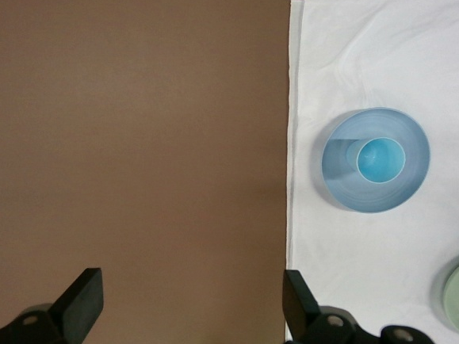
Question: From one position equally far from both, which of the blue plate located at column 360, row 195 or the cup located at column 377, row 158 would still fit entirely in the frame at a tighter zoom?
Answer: the cup

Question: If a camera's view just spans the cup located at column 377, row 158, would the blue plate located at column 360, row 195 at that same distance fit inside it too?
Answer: no

